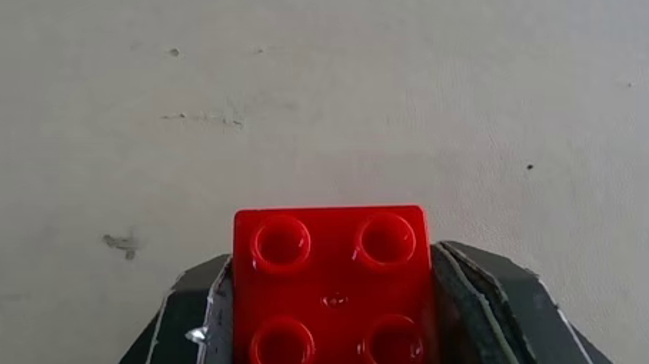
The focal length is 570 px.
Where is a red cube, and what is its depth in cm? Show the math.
Pixel: (332, 310)
Edges: (235, 310), (434, 305)
Size in pixels = √((434 − 235)² + (310 − 305)²) = 199 px
Physical size ≈ 3.0 cm
Depth = focal length × physical size / size in pixels = 570 × 3.0 / 199 = 8.6 cm
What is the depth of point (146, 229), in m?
0.123
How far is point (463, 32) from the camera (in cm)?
14.0
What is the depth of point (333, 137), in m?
0.130
